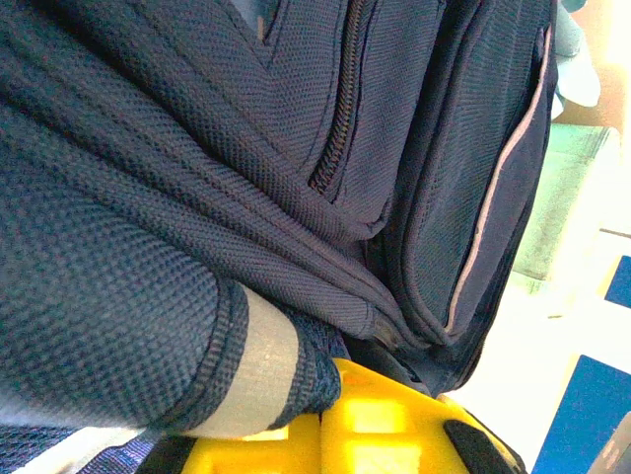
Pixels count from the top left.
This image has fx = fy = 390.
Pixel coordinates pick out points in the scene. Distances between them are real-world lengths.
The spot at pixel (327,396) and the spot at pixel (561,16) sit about 15.2 inches from each other.
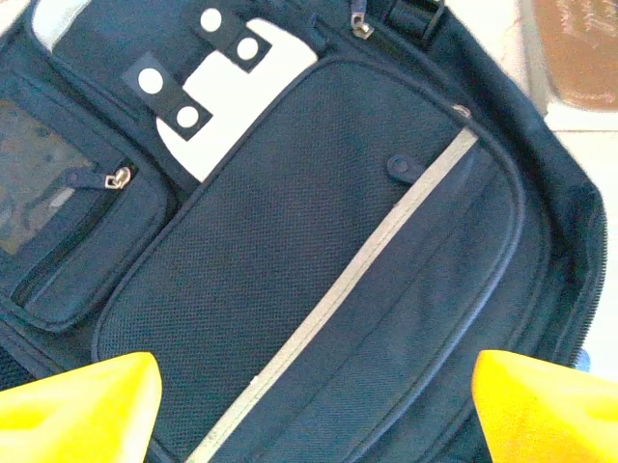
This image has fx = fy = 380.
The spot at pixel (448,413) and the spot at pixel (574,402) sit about 5.9 inches from each other.
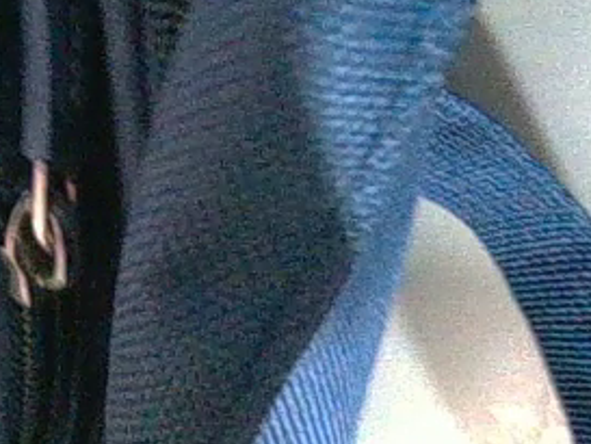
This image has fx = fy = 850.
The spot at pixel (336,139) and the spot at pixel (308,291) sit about 0.5 inches from each other.
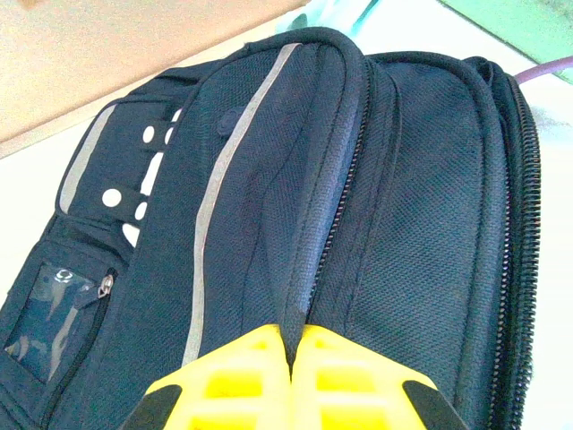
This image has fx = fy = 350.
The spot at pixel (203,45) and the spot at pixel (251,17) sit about 2.8 inches from each other.
